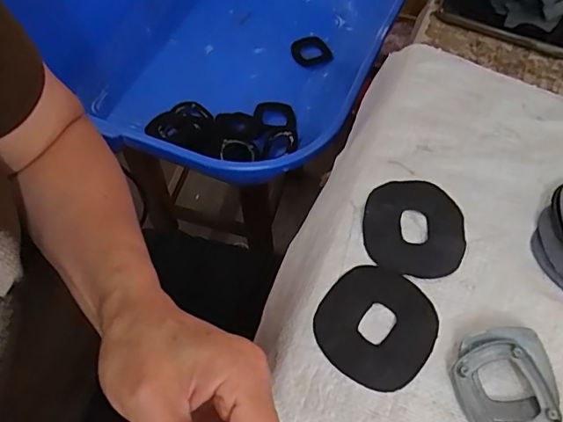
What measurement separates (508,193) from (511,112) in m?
0.097

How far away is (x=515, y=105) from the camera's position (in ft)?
1.492

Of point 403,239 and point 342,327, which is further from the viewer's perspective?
point 403,239

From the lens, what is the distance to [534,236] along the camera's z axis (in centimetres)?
38.3

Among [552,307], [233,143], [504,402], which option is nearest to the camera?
[504,402]

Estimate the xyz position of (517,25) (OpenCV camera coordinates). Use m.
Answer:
(0.239, -0.187, 0.494)

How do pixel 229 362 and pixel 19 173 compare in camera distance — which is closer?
pixel 229 362

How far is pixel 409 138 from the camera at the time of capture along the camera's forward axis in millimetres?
422

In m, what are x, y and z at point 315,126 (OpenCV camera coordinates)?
(0.053, -0.133, 0.768)

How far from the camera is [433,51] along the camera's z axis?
0.478m

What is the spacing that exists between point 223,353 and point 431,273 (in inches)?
7.67

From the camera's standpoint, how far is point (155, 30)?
83.4 cm

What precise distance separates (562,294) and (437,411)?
13.4 centimetres

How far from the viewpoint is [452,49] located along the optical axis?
486 mm

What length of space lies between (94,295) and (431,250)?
0.238 m

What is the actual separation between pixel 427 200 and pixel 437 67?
153 millimetres

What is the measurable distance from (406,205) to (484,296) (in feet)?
0.288

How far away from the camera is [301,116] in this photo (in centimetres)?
77.4

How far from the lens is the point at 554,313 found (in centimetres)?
35.0

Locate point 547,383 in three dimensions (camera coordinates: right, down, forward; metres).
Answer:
(0.174, 0.113, 0.319)

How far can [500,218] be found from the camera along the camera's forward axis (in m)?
0.383

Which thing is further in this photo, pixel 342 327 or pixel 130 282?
pixel 342 327

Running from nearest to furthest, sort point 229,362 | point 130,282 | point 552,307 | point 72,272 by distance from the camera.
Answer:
point 229,362, point 130,282, point 72,272, point 552,307
